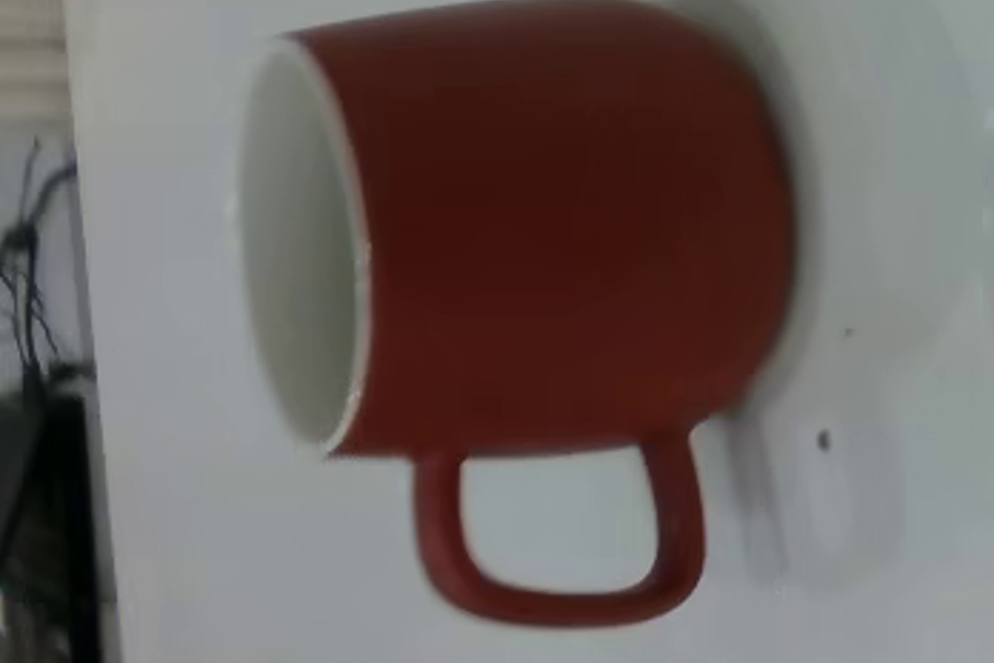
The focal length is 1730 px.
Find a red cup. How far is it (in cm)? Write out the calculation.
Pixel: (515, 207)
Edges: (516, 1), (516, 621)
Size in the image = 621 - 1 = 620 px
Actual size ≈ 11.7 cm
Depth = focal length · actual size / size in the image = 1730 · 11.7 / 620 = 32.6 cm
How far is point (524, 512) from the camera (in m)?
0.47
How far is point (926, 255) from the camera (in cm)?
30.6
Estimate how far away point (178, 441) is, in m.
0.78
